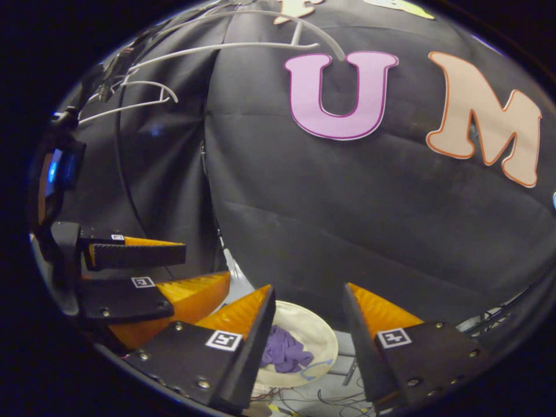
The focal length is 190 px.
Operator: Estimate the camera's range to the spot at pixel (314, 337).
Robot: Approx. 49.1 cm
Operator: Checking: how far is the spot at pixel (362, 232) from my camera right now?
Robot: Approx. 46.0 cm
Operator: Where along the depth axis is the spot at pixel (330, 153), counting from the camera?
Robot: Approx. 42.3 cm
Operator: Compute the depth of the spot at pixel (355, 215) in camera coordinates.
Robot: Approx. 45.3 cm
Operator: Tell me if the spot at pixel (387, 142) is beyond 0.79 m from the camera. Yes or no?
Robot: No
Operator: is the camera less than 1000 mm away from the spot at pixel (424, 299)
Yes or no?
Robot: Yes
